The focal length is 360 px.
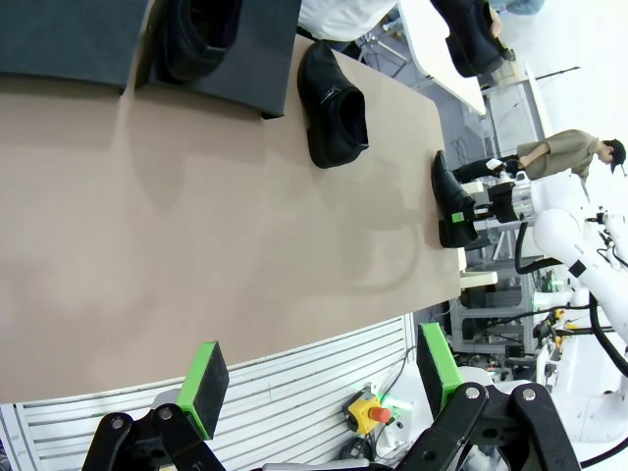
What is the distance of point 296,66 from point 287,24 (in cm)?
14.2

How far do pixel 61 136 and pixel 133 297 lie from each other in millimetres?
224

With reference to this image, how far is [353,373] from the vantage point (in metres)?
0.842

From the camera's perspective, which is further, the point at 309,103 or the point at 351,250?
the point at 351,250

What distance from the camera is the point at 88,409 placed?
1.446ft

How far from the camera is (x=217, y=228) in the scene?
49.2 centimetres

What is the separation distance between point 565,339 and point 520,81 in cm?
308.7

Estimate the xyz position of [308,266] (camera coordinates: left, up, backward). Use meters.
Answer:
(0.013, -0.042, -0.600)

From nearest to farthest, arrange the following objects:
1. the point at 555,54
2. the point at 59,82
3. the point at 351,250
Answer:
1. the point at 59,82
2. the point at 351,250
3. the point at 555,54

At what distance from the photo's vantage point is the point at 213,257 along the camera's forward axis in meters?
0.483

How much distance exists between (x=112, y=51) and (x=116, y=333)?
13.38 inches

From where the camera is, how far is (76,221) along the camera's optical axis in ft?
1.174

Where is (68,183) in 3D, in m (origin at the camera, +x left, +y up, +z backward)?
(0.300, 0.071, -0.353)

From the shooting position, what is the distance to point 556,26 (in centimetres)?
304.8

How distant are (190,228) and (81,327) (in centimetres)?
19.7

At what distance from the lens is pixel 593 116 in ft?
9.755

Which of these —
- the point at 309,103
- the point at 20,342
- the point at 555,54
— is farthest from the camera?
the point at 555,54

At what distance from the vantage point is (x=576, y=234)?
61.6 centimetres

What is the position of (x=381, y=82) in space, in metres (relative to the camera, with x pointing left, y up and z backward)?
(-0.163, 0.401, -0.831)

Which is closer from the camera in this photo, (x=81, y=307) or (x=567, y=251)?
(x=81, y=307)

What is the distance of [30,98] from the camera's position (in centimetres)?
31.4

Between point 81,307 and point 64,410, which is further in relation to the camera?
point 64,410

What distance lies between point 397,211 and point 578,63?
4.143 m
